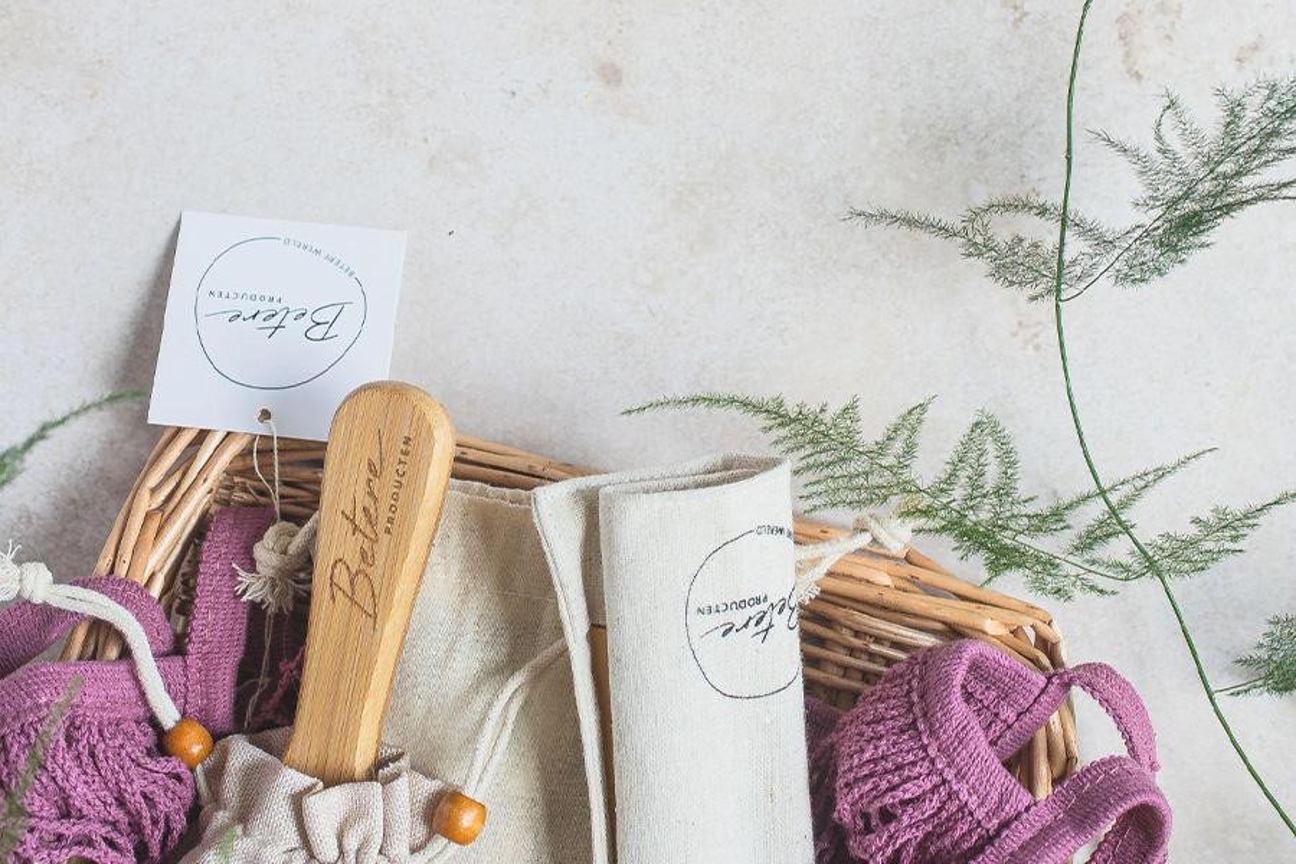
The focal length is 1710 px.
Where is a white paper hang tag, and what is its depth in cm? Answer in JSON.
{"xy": [272, 321], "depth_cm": 53.3}
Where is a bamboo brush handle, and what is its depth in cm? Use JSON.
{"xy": [367, 572], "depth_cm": 47.8}
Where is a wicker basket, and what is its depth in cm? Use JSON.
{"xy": [834, 622], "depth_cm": 52.7}
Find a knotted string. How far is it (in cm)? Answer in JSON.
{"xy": [280, 566], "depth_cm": 51.0}
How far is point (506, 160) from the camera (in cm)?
54.3
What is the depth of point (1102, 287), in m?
0.543
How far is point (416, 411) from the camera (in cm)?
47.0
